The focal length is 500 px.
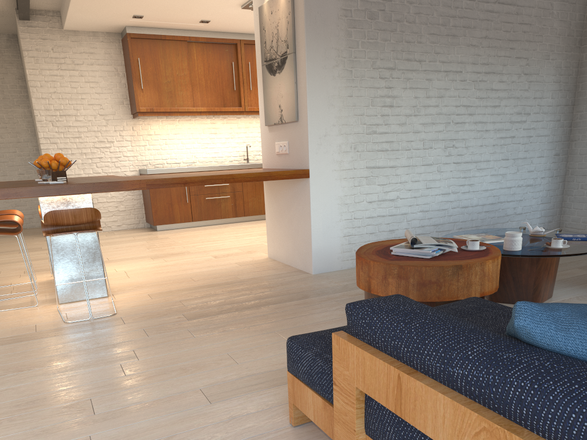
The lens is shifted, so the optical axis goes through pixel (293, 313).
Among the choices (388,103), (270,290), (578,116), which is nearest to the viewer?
(270,290)

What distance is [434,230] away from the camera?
16.5 ft

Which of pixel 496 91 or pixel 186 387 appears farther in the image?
pixel 496 91

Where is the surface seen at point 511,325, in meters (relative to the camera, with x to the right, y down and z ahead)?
(0.49, 0.03, 1.13)

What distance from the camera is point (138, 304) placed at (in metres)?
3.84

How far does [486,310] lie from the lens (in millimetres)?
2011

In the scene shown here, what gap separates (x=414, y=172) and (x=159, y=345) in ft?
9.98

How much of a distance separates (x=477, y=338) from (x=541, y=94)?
518 centimetres

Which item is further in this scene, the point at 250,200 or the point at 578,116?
the point at 250,200

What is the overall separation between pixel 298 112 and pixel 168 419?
10.1 ft

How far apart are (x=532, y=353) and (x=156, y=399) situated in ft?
5.69

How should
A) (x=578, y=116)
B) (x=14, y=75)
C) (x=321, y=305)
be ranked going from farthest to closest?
1. (x=14, y=75)
2. (x=578, y=116)
3. (x=321, y=305)

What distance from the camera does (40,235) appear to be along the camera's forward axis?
7800 mm

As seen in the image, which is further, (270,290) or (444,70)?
(444,70)

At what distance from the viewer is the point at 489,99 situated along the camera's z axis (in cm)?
492

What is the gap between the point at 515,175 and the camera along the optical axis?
534 centimetres

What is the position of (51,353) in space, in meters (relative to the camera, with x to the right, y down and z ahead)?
(-1.42, 0.24, 2.92)

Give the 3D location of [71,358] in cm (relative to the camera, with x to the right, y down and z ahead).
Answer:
(-126, 26, 284)

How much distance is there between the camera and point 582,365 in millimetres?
972

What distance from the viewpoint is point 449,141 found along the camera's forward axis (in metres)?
4.83

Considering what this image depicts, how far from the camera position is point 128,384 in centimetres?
248

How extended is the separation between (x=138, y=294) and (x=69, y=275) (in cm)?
54

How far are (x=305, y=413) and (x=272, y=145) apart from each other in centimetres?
353
